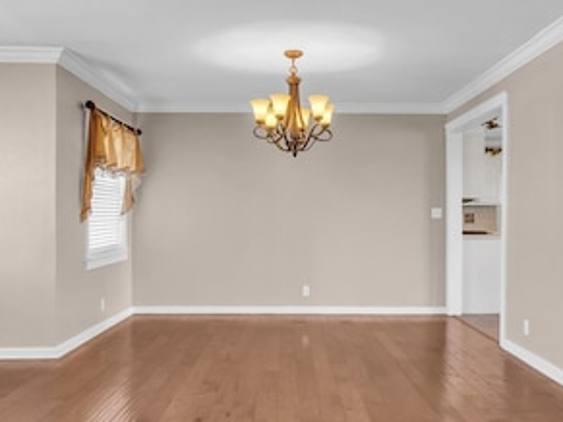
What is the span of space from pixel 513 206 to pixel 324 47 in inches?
82.2

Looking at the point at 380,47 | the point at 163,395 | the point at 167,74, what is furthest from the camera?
the point at 167,74

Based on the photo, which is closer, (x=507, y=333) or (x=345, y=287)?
(x=507, y=333)

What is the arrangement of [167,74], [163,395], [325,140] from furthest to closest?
[325,140]
[167,74]
[163,395]

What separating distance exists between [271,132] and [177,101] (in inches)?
94.6

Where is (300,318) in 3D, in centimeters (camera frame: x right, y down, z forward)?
(23, 125, 698)

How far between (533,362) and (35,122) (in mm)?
4400

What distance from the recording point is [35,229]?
4971 millimetres

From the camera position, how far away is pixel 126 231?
713 cm

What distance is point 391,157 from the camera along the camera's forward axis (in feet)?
23.9

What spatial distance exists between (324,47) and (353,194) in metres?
2.73

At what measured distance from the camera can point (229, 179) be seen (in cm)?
730

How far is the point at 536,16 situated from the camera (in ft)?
13.2

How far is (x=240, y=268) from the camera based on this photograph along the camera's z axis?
7.30 metres

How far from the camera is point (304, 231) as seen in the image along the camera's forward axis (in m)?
7.28

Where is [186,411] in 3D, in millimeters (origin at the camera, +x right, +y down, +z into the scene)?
(-561, 1196, 3586)

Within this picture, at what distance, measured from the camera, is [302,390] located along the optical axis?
402 cm

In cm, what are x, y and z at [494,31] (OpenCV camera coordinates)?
(156, -131, 438)

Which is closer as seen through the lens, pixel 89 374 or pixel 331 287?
pixel 89 374

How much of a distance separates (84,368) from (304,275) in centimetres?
321

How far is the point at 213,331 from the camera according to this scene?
6172mm

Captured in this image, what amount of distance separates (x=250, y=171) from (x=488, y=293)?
3.25m

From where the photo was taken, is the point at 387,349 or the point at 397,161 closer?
the point at 387,349
